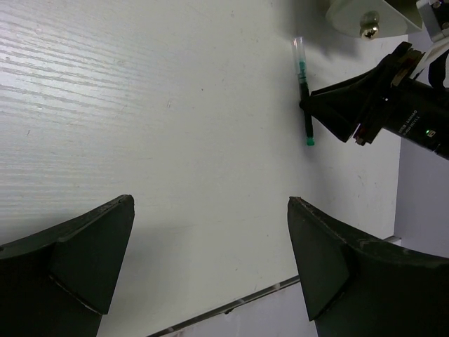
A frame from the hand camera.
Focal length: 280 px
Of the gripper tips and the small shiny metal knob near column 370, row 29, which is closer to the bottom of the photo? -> The gripper tips.
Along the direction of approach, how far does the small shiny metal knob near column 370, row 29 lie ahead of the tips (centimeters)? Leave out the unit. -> 28.3
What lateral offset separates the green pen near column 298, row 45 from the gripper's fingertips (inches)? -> right: 4.2
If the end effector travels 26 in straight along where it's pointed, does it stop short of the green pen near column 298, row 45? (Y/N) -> N.
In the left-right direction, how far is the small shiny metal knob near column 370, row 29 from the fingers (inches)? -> right: 7.8
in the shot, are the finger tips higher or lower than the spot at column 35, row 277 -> Higher.
